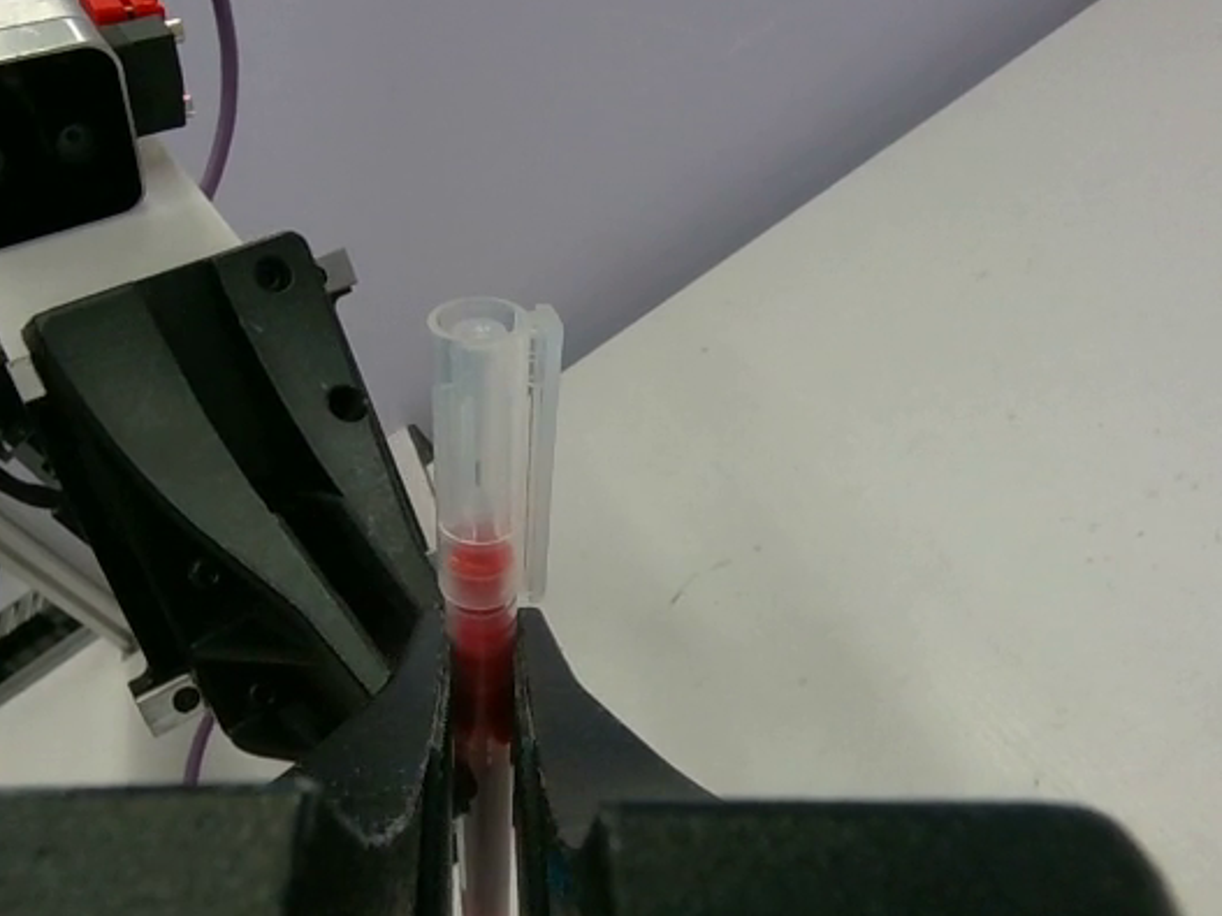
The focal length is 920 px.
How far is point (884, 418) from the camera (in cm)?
54.1
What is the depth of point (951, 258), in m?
0.594
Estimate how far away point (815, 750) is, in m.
0.437
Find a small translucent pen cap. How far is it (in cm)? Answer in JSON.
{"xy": [497, 351], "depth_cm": 10.0}
